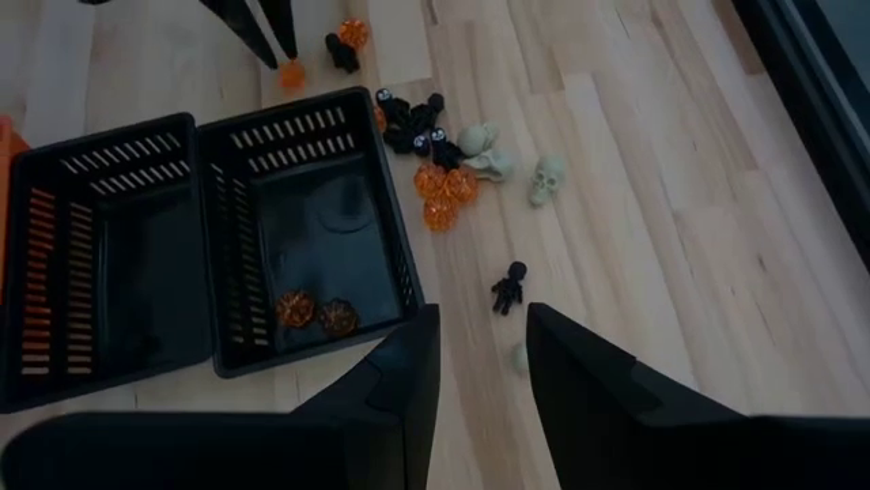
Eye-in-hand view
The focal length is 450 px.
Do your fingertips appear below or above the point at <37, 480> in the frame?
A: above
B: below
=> A: above
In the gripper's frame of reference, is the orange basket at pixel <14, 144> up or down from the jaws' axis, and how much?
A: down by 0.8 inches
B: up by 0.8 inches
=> B: up by 0.8 inches
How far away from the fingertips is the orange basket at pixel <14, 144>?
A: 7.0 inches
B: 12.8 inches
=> B: 12.8 inches
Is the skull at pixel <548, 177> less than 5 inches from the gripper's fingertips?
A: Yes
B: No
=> B: No
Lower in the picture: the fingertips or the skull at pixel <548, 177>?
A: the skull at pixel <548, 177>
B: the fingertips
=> B: the fingertips
